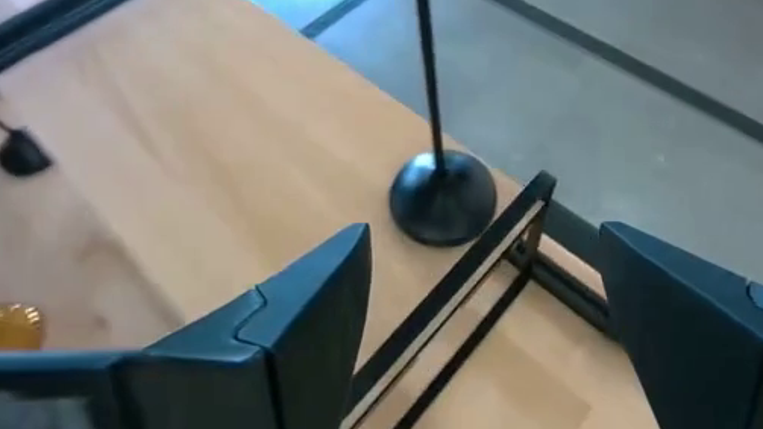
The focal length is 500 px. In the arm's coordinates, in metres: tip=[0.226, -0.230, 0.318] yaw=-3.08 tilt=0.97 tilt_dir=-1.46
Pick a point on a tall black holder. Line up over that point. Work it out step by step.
Tall black holder: pixel (443, 188)
Where the gripper would land: (494, 401)
Offset right in the image ≈ -0.026 m
Offset up in the image ≈ 0.114 m
Image right, in the arm's axes = (cos(yaw), sin(yaw)) = (cos(-3.08), sin(-3.08)) = (-0.998, -0.062)
Image up, in the arm's axes = (-sin(yaw), cos(yaw)) = (0.062, -0.998)
Move = offset right · image right + offset up · image up = -0.026 · (-0.998, -0.062) + 0.114 · (0.062, -0.998) = (0.033, -0.112) m
Target = tip + move = (0.226, -0.230) + (0.033, -0.112) = (0.259, -0.342) m
Distance to move = √(0.033² + (-0.112)²) = 0.117 m
Lined up before the move (within 0.02 m)? 0.117 ≥ 0.02, so no
